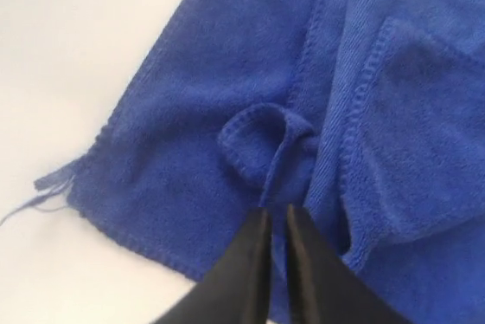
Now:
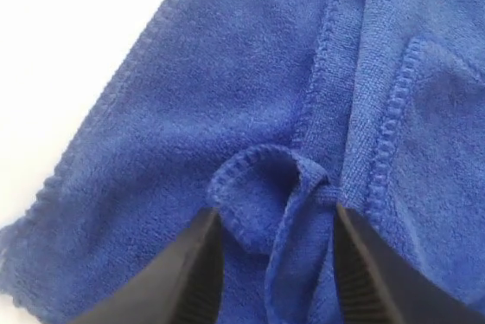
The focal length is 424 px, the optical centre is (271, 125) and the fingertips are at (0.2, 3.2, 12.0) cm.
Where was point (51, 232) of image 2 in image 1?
[106, 165]
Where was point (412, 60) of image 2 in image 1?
[385, 35]
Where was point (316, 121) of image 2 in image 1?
[306, 86]
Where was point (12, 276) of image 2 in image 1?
[79, 196]
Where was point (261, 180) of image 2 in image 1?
[259, 132]
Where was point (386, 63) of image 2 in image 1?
[362, 38]
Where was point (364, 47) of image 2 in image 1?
[346, 25]
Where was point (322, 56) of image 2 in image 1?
[313, 33]
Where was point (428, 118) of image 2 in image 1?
[398, 83]
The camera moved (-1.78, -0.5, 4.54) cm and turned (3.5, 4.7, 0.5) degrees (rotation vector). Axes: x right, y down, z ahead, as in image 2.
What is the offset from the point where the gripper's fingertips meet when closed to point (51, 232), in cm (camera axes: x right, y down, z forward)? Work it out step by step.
Same point in image 1: (106, 165)
Lens distortion: small
Without the rotation = (106, 165) rotated by (-3.5, -4.7, -0.5) degrees = (63, 195)
Shift in y = 195 - 232 = -37 px
Pixels from centre = 195 - 125 = 70 px
Depth = (focal length · move down - pixels from centre · move ahead) / shift = (424 · (-0.5) - 70 · 4.54) / (-37) = (-212 - 317.8) / (-37) = -529.8 / (-37) = 14.3 cm
Right of the camera = (x - centre x) · depth / focal length = (51 - 271) · 14.3 / 424 = -7.4 cm
Down from the camera = (y - centre y) · depth / focal length = (232 - 125) · 14.3 / 424 = 3.6 cm
From the fingertips = (right, down, depth) - fingertips = (-7.4, 3.6, 14.3) - (0.2, 3.2, 12.0) = (-7.6, 0.4, 2.3) cm
Between the fingers? no
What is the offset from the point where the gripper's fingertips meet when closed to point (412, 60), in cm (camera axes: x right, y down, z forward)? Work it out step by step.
Same point in image 1: (385, 35)
Lens distortion: small
Without the rotation = (385, 35) rotated by (-3.5, -4.7, -0.5) degrees = (347, 62)
Shift in x = 347 - 412 = -65 px
Pixels from centre = 347 - 271 = 76 px
Depth = (focal length · move right - pixels from centre · move ahead) / shift = (424 · (-1.78) - 76 · 4.54) / (-65) = (-754.72 - 345.04) / (-65) = -1099.76 / (-65) = 16.9 cm
Right of the camera = (x - centre x) · depth / focal length = (412 - 271) · 16.9 / 424 = 5.6 cm
Down from the camera = (y - centre y) · depth / focal length = (60 - 125) · 16.9 / 424 = -2.6 cm
From the fingertips = (right, down, depth) - fingertips = (5.6, -2.6, 16.9) - (0.2, 3.2, 12.0) = (5.4, -5.8, 4.9) cm
Between the fingers? no
